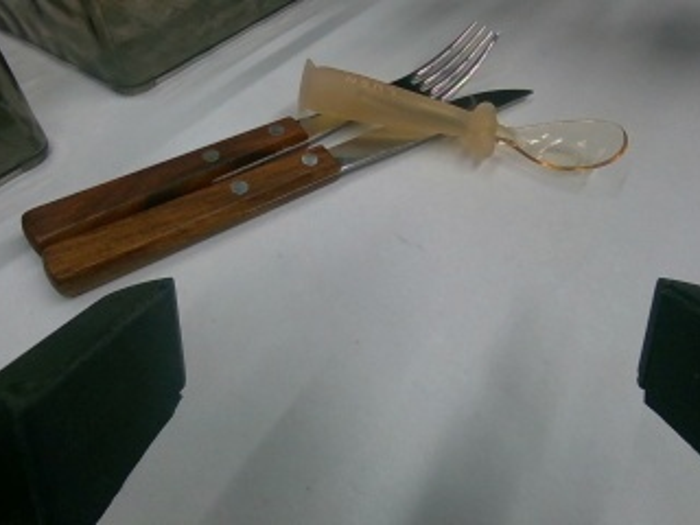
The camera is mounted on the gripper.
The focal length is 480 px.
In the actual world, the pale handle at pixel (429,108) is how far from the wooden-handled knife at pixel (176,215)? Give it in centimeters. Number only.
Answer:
10
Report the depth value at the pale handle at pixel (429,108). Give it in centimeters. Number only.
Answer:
18
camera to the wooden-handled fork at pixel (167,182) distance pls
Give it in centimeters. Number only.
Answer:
16
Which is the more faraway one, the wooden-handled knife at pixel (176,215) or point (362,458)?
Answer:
wooden-handled knife at pixel (176,215)
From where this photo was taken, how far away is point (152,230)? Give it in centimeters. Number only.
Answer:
15
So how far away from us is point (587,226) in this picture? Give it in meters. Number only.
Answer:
0.17
